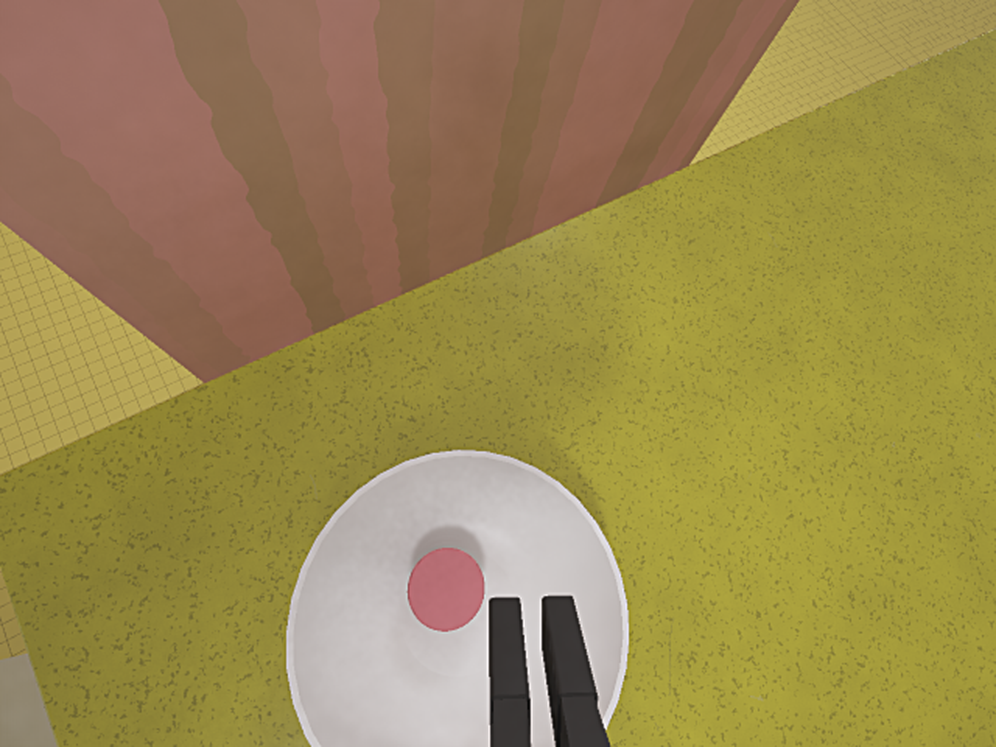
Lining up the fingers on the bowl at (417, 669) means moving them 5 centimetres to the left and 12 centimetres down.
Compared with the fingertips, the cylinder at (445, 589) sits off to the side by 3 centimetres to the left.
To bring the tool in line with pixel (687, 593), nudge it right.
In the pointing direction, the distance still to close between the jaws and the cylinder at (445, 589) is 11 centimetres.
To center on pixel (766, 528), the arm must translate right.
